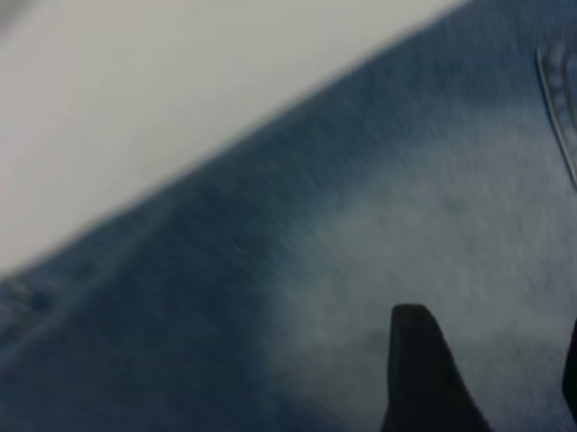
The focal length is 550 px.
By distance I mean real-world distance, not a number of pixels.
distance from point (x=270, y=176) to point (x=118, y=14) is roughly twelve centimetres
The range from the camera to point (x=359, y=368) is nineteen centimetres.
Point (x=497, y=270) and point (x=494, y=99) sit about seven centimetres from each other.
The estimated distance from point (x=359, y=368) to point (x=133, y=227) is ten centimetres.
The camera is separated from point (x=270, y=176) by twenty-two centimetres.
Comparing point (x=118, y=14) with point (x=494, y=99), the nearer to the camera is point (x=494, y=99).
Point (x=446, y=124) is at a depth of twenty-two centimetres.
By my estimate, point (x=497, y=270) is twenty centimetres from the camera.
